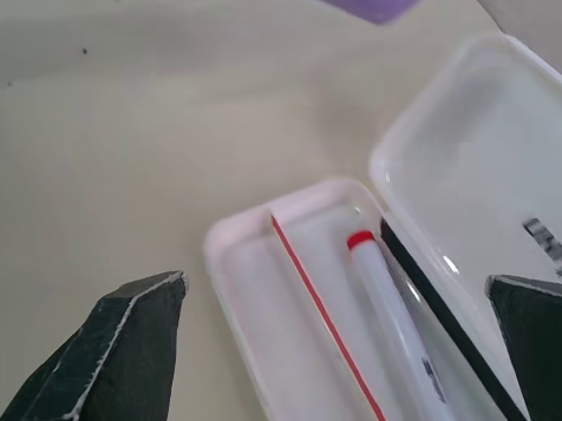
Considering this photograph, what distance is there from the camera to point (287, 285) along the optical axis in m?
0.22

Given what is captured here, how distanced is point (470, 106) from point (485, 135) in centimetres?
1.5

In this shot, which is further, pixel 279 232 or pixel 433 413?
pixel 279 232

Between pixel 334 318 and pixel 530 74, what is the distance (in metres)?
0.13

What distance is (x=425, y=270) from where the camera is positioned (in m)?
0.22

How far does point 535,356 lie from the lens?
0.08 metres

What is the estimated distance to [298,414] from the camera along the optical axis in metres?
0.19

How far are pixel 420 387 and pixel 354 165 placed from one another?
0.13 m

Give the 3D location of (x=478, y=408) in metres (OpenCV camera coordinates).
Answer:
(0.082, 0.082, 0.184)

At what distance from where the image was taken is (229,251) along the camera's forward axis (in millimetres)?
237

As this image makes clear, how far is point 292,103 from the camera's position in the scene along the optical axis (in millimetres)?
295

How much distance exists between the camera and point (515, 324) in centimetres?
8.9

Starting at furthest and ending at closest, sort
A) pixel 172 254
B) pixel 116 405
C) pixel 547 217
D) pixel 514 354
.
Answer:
pixel 172 254, pixel 547 217, pixel 514 354, pixel 116 405

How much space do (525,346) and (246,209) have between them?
0.18 m

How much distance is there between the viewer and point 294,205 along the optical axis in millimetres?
248

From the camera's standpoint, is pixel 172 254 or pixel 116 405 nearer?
pixel 116 405

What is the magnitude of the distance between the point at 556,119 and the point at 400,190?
82 mm

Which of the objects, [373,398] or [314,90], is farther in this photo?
[314,90]

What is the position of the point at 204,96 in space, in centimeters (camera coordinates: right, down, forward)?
(-4.8, -7.2, 30.2)

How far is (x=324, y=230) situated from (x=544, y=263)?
0.337ft

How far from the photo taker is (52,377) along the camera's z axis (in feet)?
0.20

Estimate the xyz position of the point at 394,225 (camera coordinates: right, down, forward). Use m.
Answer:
(0.058, 0.008, 0.234)

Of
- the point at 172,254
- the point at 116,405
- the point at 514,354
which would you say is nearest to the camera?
the point at 116,405
